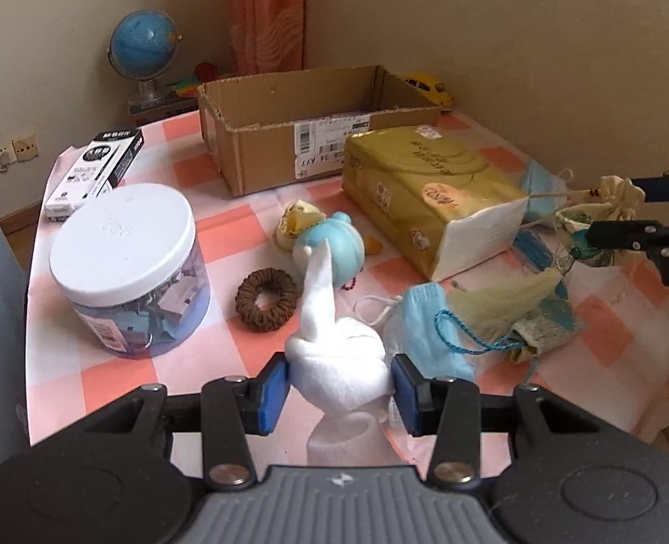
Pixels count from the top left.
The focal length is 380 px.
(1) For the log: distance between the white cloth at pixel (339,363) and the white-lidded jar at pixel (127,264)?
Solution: The 3D distance between the white cloth at pixel (339,363) and the white-lidded jar at pixel (127,264) comes to 133mm.
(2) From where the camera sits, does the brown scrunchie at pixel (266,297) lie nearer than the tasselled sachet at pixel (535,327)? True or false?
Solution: False
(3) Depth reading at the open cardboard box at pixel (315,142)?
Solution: The distance from the camera to the open cardboard box at pixel (315,142) is 330mm.
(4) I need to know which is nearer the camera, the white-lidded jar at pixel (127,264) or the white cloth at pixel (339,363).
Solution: Comparing the white-lidded jar at pixel (127,264) with the white cloth at pixel (339,363), the nearer to the camera is the white cloth.
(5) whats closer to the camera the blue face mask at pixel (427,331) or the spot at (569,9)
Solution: Between the blue face mask at pixel (427,331) and the spot at (569,9), the one that comes first in depth is the blue face mask at pixel (427,331).
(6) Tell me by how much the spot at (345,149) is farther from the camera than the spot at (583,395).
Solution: The extra depth of the spot at (345,149) over the spot at (583,395) is 107mm.
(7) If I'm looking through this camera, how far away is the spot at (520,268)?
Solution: The range from the camera to the spot at (520,268) is 298mm.
